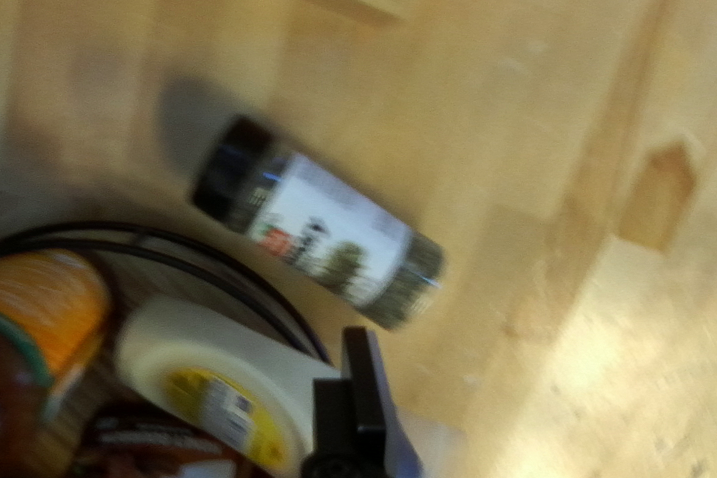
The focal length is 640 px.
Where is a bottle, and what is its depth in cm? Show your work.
Pixel: (268, 194)
Opposite edges: (211, 154), (429, 295)
Size in pixels = √((429 - 211)² + (295 - 154)²) = 260 px
True size ≈ 10.6 cm
Depth = focal length · true size / size in pixels = 640 · 10.6 / 260 = 26.1 cm
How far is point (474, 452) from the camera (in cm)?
34.6
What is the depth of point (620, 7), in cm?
26.9
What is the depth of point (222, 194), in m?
0.257
